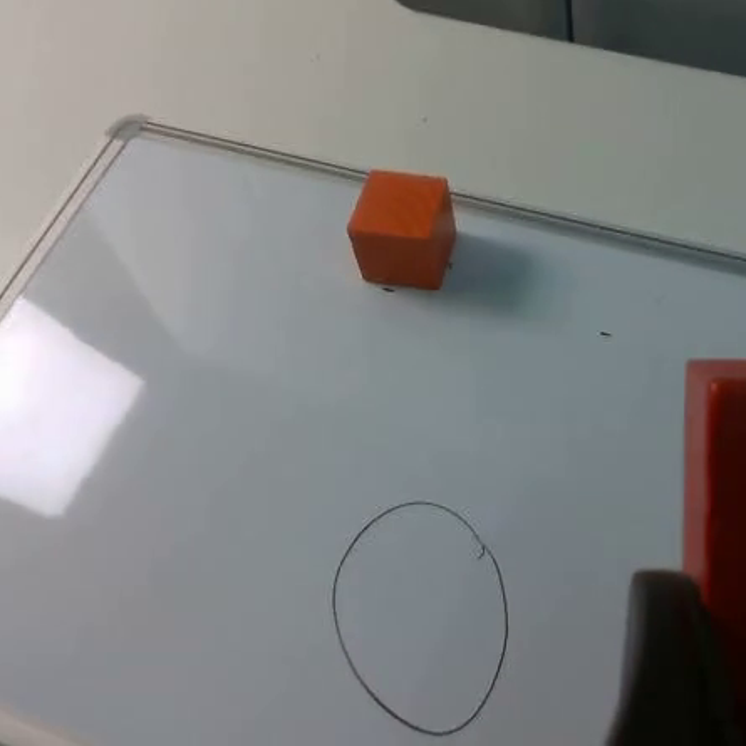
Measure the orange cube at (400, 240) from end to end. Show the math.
Physical size ≈ 6.5 cm
Endpoints: (395, 283), (408, 175)
Size in pixels = sqrt((408 - 395)^2 + (283 - 175)^2) = 109 px
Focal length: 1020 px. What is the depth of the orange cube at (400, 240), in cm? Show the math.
Distance = focal length * physical size / size in pixels = 1020 * 6.5 / 109 = 60.8 cm
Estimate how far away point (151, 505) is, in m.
0.568
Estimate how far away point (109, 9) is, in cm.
80.7
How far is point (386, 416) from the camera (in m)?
0.584
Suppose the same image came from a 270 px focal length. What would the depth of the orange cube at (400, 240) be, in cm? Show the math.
Distance = focal length * physical size / size in pixels = 270 * 6.5 / 109 = 16.1 cm
